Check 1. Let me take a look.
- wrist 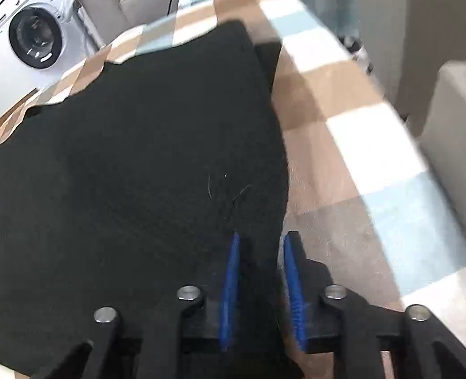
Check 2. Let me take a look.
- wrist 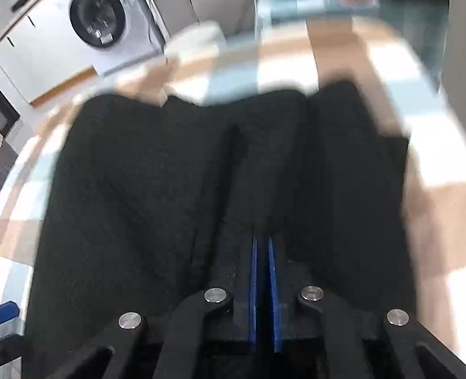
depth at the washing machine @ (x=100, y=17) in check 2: 136 cm
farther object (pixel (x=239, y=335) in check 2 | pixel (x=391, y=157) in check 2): pixel (x=391, y=157) in check 2
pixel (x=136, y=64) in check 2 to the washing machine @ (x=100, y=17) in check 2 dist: 44 cm
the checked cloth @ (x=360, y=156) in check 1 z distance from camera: 16 cm
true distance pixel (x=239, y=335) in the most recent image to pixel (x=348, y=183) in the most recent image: 11 cm
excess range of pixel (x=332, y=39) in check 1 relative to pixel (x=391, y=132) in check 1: 7 cm
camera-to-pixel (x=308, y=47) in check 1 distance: 22 cm
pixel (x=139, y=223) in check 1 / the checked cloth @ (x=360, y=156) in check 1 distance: 14 cm
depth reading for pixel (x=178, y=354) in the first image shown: 6 cm
